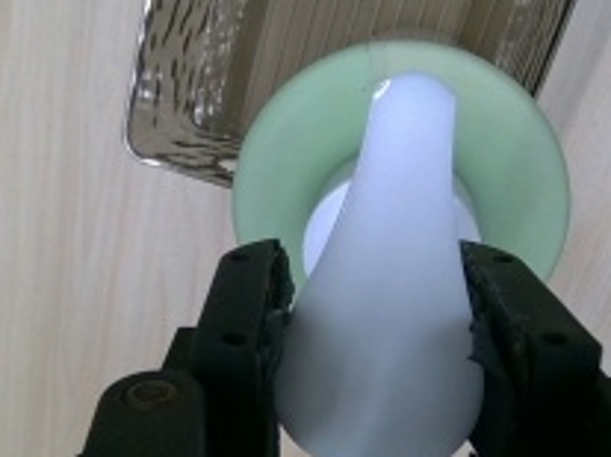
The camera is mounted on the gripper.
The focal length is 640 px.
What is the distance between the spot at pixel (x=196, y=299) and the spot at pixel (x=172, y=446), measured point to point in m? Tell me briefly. approx 0.323 m
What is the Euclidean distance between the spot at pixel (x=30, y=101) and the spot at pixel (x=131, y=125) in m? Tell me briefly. Around 0.120 m, point to point.
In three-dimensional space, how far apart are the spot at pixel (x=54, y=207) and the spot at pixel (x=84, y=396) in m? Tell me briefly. Around 0.129 m, point to point.
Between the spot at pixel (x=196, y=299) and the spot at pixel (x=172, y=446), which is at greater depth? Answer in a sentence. My answer is the spot at pixel (x=196, y=299).
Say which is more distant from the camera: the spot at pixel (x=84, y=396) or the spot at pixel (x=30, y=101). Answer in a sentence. That's the spot at pixel (x=84, y=396).
